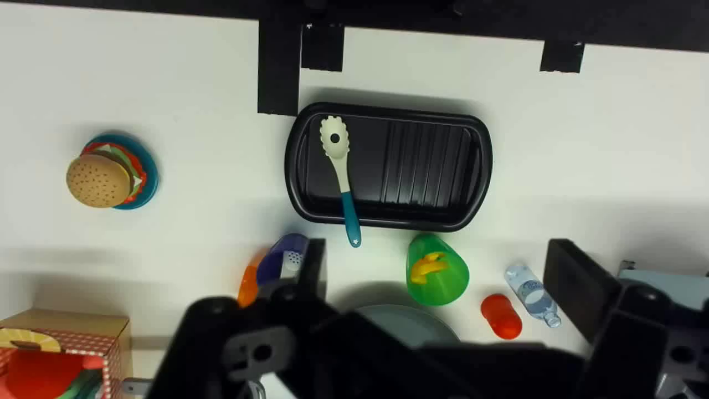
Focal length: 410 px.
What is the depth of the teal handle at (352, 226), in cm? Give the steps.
Physical span ≈ 7.1 cm
Edges: (345, 192), (357, 246)
Span in the image = sqrt((357 - 345)^2 + (246 - 192)^2) = 55 px
Distance from the camera = focal length * physical span / span in the image = 410 * 7.1 / 55 = 52.9 cm
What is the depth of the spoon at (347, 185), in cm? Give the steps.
Physical span ≈ 14.8 cm
Edges: (328, 115), (360, 230)
Span in the image = sqrt((360 - 328)^2 + (230 - 115)^2) = 119 px
Distance from the camera = focal length * physical span / span in the image = 410 * 14.8 / 119 = 51.0 cm
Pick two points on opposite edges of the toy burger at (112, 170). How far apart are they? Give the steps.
Physical span ≈ 9.3 cm
Edges: (110, 207), (115, 134)
Span in the image = sqrt((115 - 110)^2 + (207 - 134)^2) = 73 px
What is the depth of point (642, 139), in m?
0.529
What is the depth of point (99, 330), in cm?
55.4
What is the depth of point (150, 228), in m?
0.553
